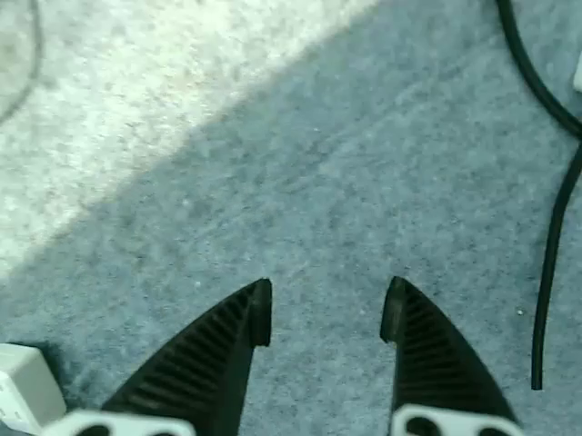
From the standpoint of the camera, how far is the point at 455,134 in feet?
0.575

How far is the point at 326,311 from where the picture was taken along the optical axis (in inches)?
8.36

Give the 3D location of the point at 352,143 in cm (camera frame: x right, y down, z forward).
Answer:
(2.3, -3.3, 17.8)

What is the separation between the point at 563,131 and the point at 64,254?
23.5cm

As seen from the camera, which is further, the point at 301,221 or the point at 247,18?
the point at 301,221

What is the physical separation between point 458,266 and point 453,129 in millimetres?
67

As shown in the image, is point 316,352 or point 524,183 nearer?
point 524,183

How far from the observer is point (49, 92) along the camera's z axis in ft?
0.569

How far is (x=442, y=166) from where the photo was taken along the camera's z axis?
18.1 centimetres

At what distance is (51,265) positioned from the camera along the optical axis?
204mm

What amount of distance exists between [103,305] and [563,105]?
0.769ft

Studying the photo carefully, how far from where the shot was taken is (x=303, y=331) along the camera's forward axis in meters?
0.218

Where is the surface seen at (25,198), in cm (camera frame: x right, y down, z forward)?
(-12.8, -0.9, 19.1)

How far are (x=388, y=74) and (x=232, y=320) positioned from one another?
4.68 inches

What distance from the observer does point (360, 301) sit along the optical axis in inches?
8.25

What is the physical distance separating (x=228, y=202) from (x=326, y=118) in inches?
2.29

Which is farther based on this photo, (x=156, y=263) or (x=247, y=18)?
(x=156, y=263)

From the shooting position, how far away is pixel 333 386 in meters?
0.234

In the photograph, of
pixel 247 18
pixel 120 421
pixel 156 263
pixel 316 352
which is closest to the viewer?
pixel 120 421

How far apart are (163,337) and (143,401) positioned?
0.153 metres

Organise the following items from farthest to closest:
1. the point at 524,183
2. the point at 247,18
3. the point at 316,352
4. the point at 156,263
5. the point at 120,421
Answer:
the point at 316,352 → the point at 156,263 → the point at 524,183 → the point at 247,18 → the point at 120,421

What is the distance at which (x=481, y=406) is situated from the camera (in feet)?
0.259

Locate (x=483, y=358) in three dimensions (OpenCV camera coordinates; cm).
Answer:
(9.9, 7.6, 22.2)
